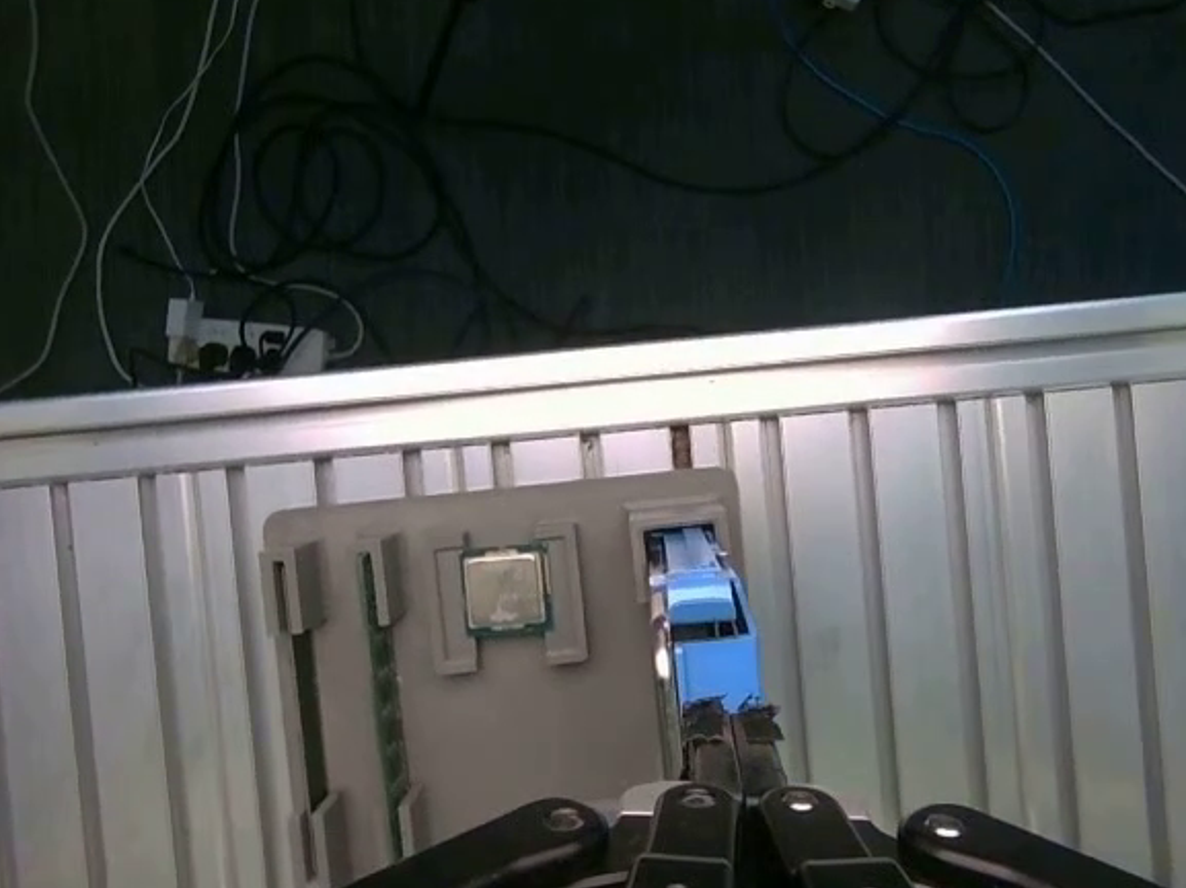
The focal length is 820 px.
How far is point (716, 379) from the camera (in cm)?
36.0
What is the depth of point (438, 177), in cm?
115.3
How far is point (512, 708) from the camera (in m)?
0.352
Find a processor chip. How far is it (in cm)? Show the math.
Position in the image: (506, 582)
Opposite edges: (505, 549), (505, 634)
Size in the image = 634 - 549 = 85 px
Physical size ≈ 3.6 cm
Depth = focal length · physical size / size in the image = 820 · 3.6 / 85 = 34.7 cm
